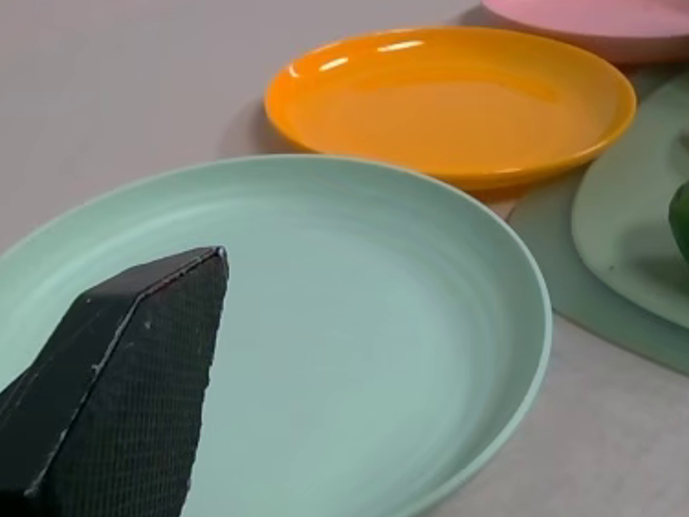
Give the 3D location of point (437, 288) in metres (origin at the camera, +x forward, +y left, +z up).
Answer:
(0.252, -0.033, -0.010)

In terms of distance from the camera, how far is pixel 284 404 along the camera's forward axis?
0.220m

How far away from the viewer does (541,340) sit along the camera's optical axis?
20.1 cm

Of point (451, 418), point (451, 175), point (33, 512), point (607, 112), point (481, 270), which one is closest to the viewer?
point (33, 512)

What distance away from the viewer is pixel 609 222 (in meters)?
0.281

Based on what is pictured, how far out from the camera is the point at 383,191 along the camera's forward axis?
0.952 feet

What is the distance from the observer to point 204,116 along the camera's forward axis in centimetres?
38.8

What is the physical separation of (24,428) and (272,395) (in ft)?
0.530

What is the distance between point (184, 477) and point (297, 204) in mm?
216

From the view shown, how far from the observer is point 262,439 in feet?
0.688

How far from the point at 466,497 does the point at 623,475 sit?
0.143ft

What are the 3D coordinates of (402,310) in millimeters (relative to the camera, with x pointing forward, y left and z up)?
(247, -20, -18)

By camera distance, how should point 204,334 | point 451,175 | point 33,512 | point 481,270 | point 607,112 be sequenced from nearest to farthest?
point 33,512 → point 204,334 → point 481,270 → point 451,175 → point 607,112

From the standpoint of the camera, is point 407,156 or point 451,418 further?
point 407,156

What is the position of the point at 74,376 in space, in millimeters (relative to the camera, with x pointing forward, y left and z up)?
(68, 24, -11)

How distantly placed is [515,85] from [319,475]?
0.275 meters

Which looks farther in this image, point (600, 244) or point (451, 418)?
point (600, 244)

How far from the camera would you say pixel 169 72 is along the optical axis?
17.38 inches

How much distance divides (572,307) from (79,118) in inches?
10.98

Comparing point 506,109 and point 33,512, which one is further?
point 506,109

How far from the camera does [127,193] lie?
0.968ft

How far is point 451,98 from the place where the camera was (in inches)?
15.33

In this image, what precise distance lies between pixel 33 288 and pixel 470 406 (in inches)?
6.23
